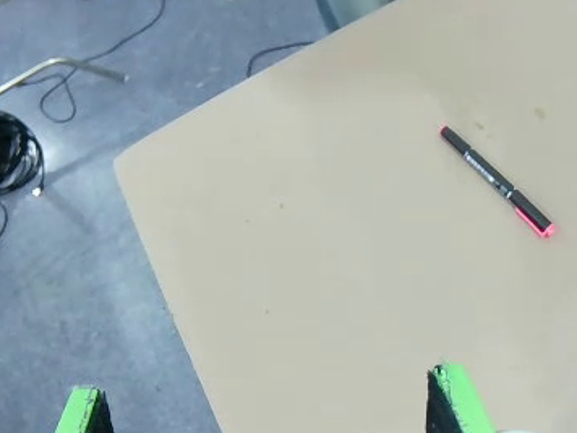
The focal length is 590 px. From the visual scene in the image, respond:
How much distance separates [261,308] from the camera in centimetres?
48.7

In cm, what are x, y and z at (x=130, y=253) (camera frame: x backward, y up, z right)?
(-156.7, -10.2, -43.2)

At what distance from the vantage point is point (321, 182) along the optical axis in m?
0.518

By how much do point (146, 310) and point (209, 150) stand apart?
3.378ft

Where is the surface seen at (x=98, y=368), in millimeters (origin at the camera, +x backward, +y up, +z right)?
(-1464, -405, -501)

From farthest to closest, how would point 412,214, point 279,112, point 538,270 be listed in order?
point 279,112
point 412,214
point 538,270

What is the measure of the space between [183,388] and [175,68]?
961 mm

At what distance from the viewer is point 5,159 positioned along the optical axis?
5.802 ft

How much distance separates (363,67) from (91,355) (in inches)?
47.93

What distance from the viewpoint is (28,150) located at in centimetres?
178.1

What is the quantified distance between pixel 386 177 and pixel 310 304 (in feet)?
0.421

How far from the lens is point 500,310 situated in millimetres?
442

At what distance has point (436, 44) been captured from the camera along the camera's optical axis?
54.6 centimetres

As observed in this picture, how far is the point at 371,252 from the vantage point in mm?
484

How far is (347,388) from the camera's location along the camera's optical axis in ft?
1.462

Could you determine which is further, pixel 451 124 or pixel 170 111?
pixel 170 111

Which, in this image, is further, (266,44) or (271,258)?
(266,44)
